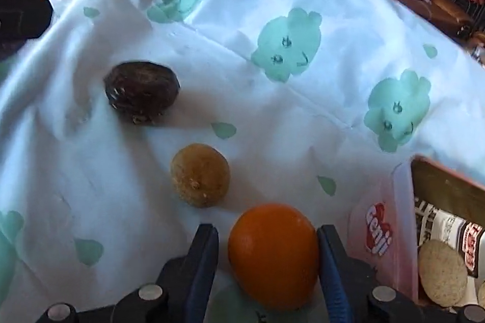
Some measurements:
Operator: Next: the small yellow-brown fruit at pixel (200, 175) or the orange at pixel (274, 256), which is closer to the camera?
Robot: the orange
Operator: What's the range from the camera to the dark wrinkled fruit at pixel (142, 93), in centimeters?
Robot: 13.9 centimeters
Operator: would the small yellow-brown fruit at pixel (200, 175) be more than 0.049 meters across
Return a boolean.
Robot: false
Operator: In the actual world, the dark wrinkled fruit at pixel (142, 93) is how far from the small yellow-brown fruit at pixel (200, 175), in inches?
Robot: 2.0 inches
